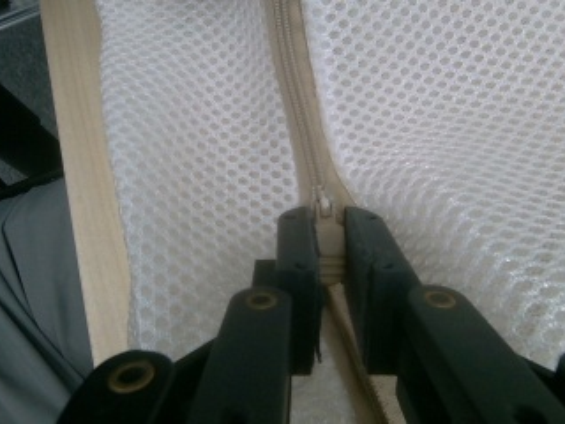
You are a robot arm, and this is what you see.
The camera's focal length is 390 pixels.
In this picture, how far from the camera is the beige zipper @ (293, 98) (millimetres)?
112 mm.

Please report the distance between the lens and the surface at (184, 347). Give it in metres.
0.088 m.

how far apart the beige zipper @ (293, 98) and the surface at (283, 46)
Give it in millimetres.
20 mm.

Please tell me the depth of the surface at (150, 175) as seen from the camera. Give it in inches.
4.0 in.

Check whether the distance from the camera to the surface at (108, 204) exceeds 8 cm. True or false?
True.

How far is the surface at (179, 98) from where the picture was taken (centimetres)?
11.8 cm.

